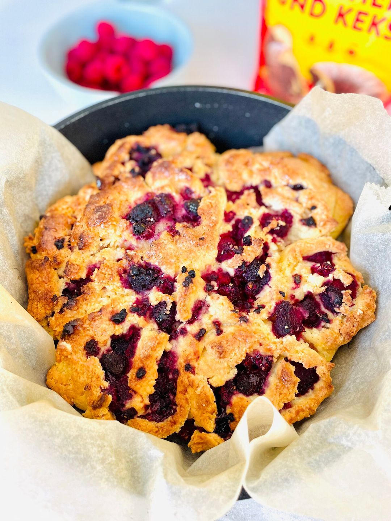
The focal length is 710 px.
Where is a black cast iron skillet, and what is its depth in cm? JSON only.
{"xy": [176, 111], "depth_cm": 59.5}
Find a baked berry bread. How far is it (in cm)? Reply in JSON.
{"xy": [194, 287], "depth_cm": 48.4}
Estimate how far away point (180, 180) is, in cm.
54.1
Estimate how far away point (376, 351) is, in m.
0.468
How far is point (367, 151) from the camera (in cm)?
52.1
